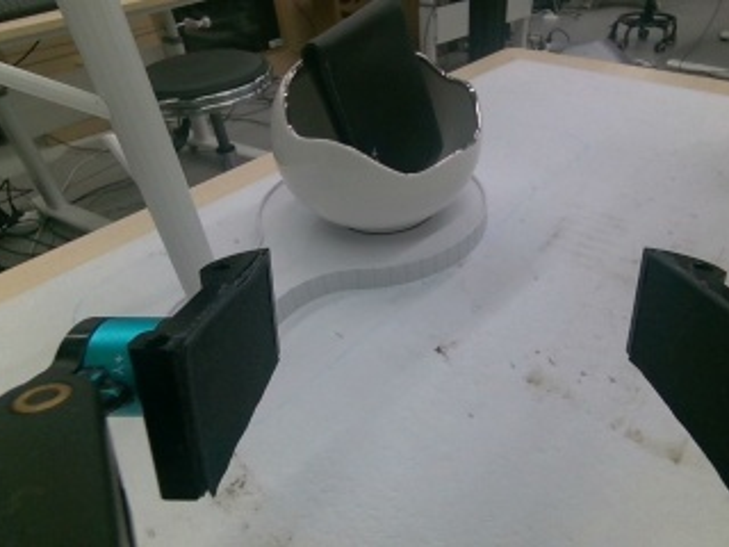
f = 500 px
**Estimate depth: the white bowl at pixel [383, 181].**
0.276 meters.

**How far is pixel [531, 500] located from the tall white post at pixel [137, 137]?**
0.220 meters.

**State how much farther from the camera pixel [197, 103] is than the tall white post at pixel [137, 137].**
0.838 meters.

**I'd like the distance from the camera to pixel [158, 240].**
0.379 meters.

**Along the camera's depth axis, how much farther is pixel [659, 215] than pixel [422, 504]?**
0.140 meters.

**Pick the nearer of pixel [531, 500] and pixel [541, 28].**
Pixel [531, 500].

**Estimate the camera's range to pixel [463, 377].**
0.249 meters.

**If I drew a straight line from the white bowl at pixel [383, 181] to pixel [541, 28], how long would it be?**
3.196 meters.

